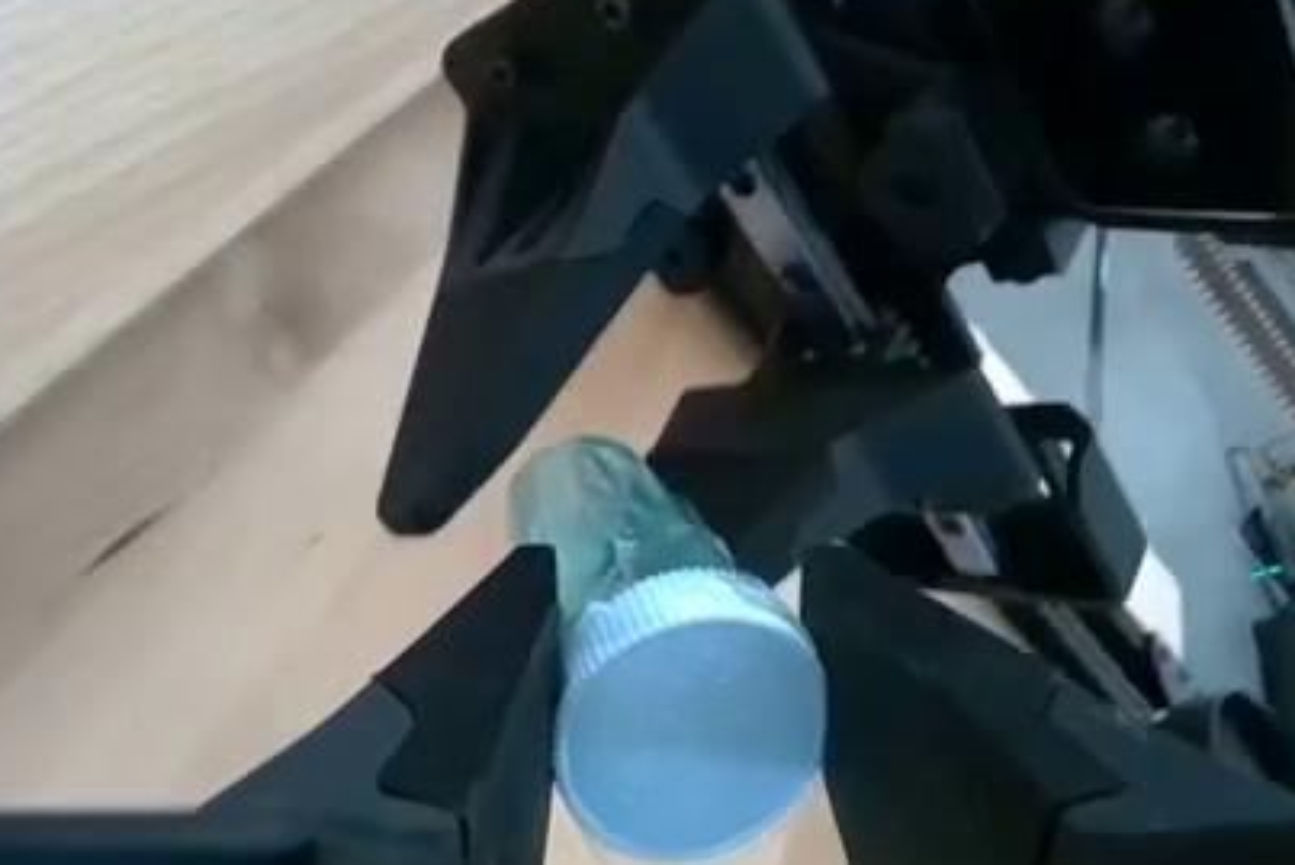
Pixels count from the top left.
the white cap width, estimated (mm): 24
